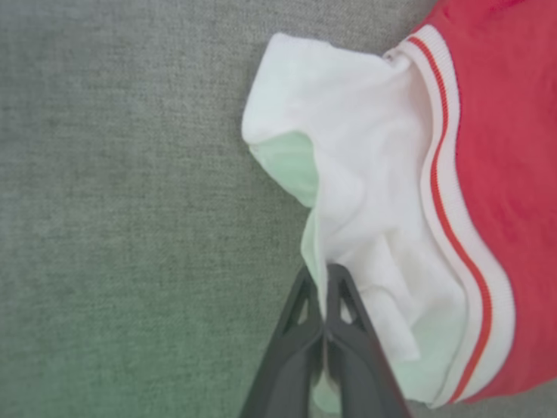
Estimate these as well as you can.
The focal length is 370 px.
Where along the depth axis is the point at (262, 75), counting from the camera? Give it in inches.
About 5.2in.
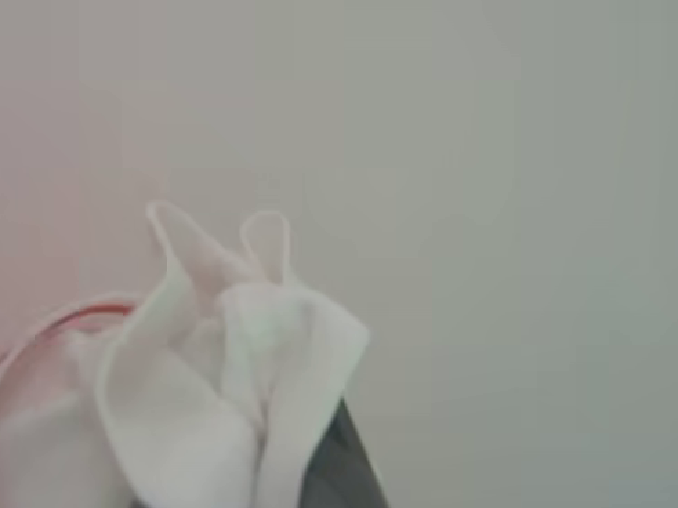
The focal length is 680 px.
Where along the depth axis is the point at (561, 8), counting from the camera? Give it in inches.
About 10.2in.
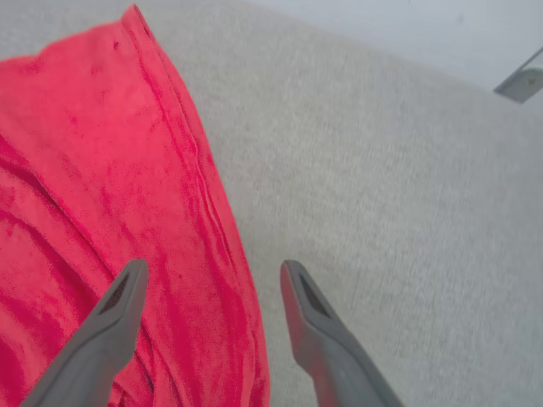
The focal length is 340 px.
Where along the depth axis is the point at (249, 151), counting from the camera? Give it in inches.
About 10.1in.
